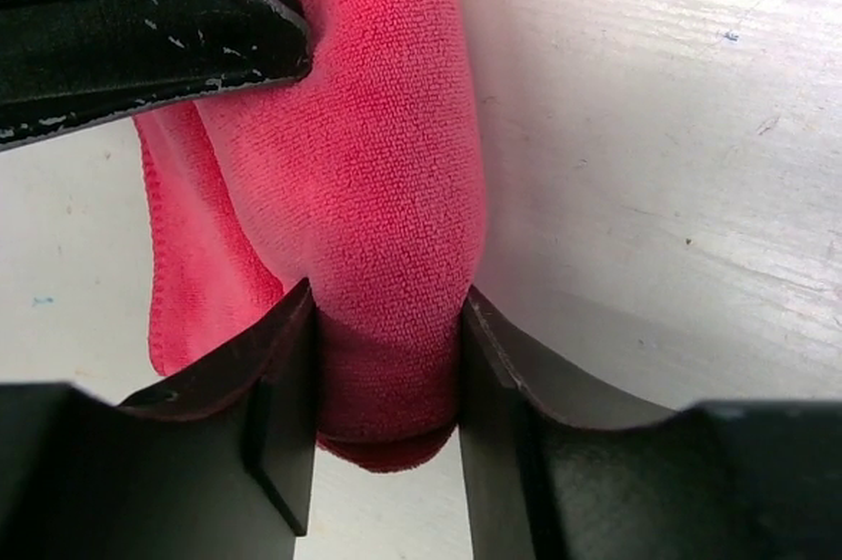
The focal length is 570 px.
The side offset from the fingertips to the pink towel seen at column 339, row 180 works out to 1.0 centimetres to the left.
